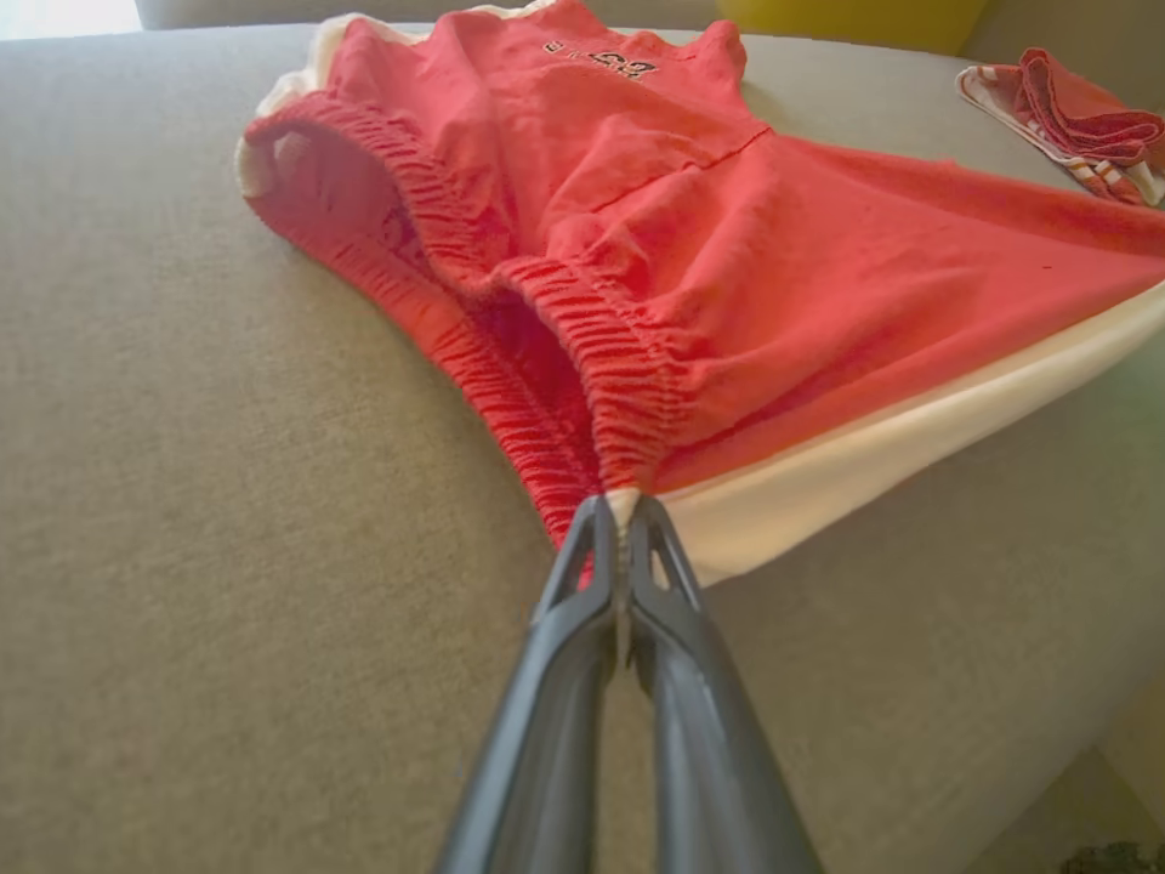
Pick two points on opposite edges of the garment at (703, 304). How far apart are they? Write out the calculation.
Real size ≈ 24.1 cm
Edge pixels: (247, 128), (1008, 422)
Size in the image = √((1008 - 247)² + (422 - 128)²) = 816 px
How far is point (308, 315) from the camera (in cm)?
18.1
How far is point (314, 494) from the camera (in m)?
0.151
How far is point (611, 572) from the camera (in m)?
0.084
